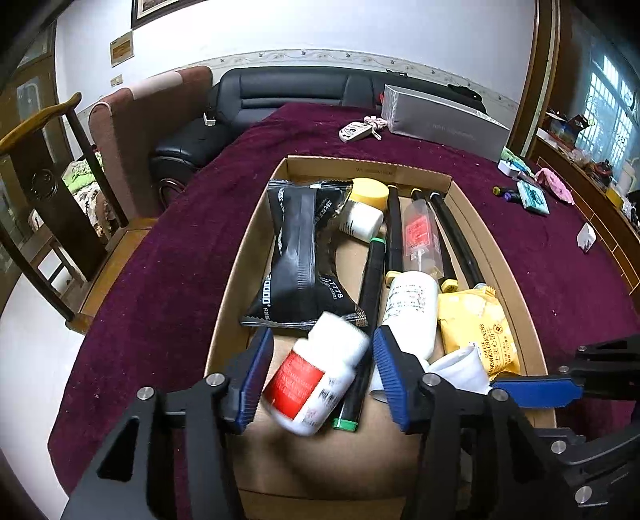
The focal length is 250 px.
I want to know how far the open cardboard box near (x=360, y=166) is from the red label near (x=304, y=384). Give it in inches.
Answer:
About 8.9 inches
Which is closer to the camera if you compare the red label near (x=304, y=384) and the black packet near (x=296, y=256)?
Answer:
The red label
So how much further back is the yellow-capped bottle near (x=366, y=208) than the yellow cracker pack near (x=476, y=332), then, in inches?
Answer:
About 2.6 inches
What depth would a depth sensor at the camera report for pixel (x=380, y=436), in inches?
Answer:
About 4.3 inches
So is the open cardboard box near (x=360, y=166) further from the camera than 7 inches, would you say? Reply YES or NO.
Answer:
YES
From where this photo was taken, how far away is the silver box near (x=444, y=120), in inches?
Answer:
About 15.3 inches
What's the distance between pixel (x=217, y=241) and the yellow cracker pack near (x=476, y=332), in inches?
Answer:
About 8.1 inches
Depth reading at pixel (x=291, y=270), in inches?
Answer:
About 5.4 inches
